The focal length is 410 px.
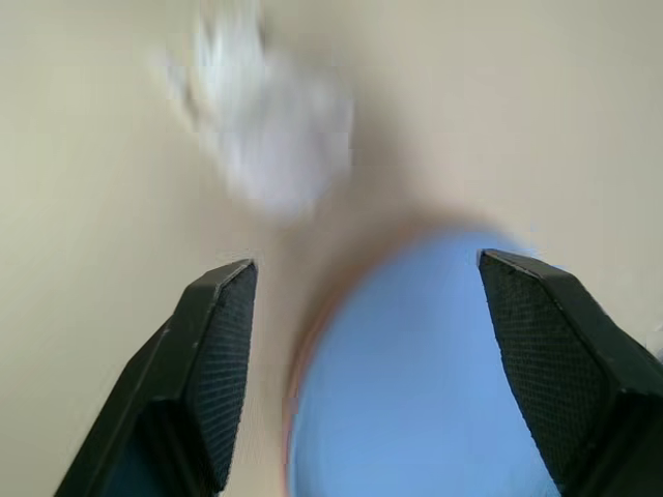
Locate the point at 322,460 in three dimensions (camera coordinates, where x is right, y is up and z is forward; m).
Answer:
(-0.002, -0.097, 0.185)

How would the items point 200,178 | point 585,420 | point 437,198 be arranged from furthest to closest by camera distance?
1. point 437,198
2. point 200,178
3. point 585,420

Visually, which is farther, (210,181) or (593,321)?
(210,181)

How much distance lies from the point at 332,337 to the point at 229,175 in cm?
8.5

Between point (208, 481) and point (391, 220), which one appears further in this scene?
point (391, 220)

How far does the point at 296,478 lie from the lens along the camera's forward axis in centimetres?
18.3

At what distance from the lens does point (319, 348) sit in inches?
7.36

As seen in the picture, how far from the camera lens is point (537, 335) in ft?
0.247

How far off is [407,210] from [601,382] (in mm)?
166

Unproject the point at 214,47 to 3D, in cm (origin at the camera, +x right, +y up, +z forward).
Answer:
(-4.9, 8.7, 17.6)

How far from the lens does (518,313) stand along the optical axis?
83mm

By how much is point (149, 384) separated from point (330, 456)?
151mm

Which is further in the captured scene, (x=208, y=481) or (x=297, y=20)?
(x=297, y=20)

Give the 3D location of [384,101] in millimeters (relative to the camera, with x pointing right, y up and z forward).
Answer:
(31, 77, 215)

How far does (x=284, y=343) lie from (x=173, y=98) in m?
0.116

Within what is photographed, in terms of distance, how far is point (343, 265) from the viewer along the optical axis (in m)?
0.200

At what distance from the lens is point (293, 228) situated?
0.620 ft

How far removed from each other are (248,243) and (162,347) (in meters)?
0.118

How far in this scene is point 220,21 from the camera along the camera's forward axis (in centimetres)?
17.7

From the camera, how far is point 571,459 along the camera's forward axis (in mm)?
66

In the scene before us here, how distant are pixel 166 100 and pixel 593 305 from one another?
16.7cm

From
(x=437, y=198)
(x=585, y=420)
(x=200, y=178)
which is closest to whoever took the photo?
(x=585, y=420)

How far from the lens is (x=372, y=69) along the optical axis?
0.211m
